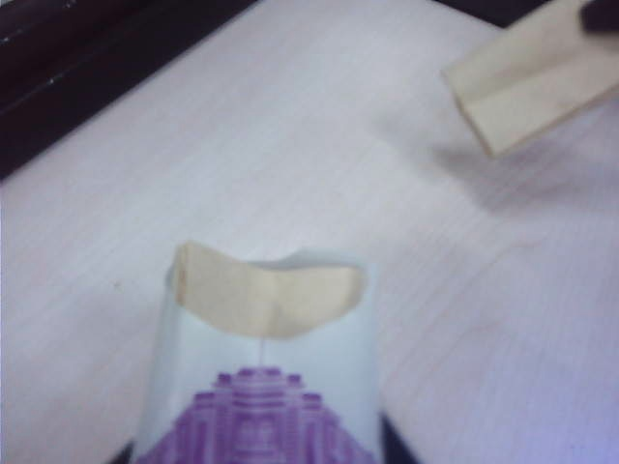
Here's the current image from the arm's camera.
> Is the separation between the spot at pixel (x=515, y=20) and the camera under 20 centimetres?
no
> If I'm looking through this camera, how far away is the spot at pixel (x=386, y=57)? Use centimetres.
Estimated at 25.9 centimetres.
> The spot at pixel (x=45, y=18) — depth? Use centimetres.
Approximately 20.8 centimetres.
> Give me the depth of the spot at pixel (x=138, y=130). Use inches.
8.8 inches.
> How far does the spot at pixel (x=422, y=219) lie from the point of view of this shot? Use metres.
It's about 0.201 metres away.
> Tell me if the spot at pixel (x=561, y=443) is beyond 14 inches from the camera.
no
